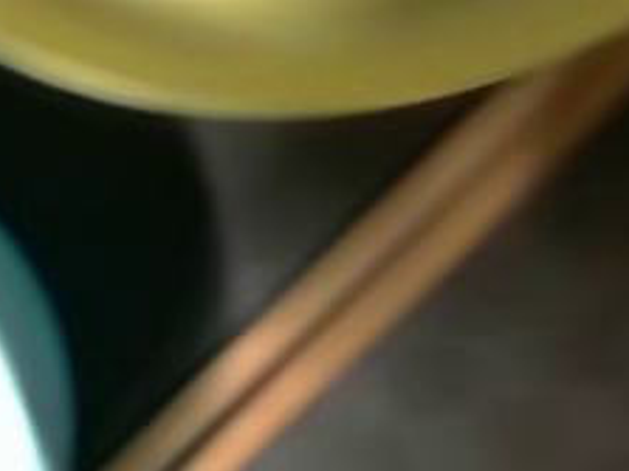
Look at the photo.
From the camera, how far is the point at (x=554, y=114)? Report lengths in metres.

0.151

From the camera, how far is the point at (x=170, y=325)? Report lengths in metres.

0.160

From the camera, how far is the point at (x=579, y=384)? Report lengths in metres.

0.160

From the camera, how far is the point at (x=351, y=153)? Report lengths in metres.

0.153

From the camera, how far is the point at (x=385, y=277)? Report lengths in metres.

0.155

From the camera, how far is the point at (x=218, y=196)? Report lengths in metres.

0.155

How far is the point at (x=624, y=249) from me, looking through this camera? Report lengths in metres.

0.156

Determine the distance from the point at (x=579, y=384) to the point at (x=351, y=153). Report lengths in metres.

0.054

